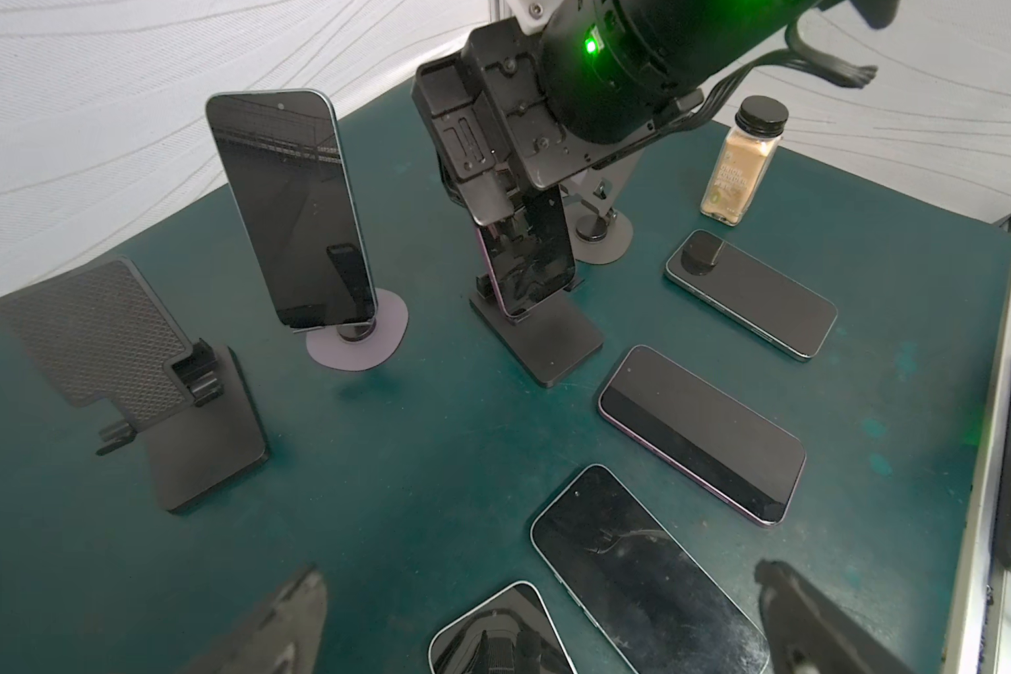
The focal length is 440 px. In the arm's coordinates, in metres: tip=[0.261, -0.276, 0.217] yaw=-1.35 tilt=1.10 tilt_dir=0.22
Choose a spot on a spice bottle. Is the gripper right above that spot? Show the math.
Spice bottle: pixel (740, 164)
Where the gripper would land: (531, 651)
Offset right in the image ≈ 0.195 m
Offset up in the image ≈ 0.350 m
Image right, in the arm's axes = (cos(yaw), sin(yaw)) = (cos(-1.35), sin(-1.35)) = (0.219, -0.976)
Image up, in the arm's axes = (-sin(yaw), cos(yaw)) = (0.976, 0.219)
Move = offset right × image right + offset up × image up = 0.195 × (0.219, -0.976) + 0.350 × (0.976, 0.219) = (0.384, -0.114) m
New position = tip + move = (0.261, -0.276) + (0.384, -0.114) = (0.645, -0.390) m
Length of the move = √(0.384² + (-0.114)²) = 0.401 m
Lined up (within 0.02 m)? 0.401 ≥ 0.02, so no
